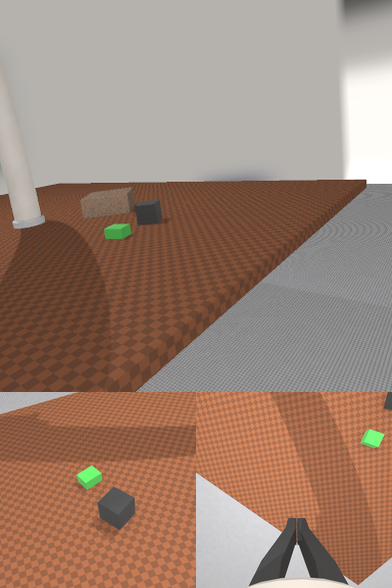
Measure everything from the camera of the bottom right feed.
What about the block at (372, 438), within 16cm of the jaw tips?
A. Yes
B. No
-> B
